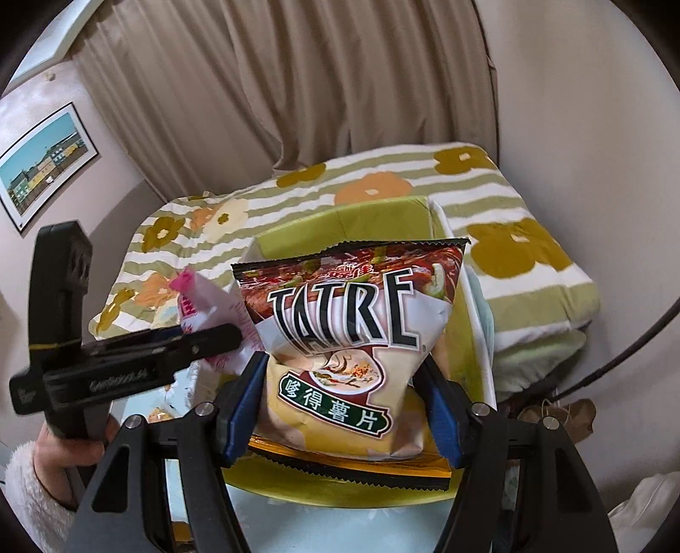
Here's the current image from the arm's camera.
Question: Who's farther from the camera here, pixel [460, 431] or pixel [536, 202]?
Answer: Pixel [536, 202] is the farther one.

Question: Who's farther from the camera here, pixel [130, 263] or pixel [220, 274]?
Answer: Pixel [130, 263] is the farther one.

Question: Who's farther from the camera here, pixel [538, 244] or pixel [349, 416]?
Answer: Pixel [538, 244] is the farther one.

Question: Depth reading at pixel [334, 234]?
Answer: Pixel [334, 234] sits about 13.4 in away.

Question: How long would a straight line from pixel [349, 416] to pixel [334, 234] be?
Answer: About 11.4 in, straight-line.

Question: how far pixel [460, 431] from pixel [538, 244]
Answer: Somewhere around 22.9 in.

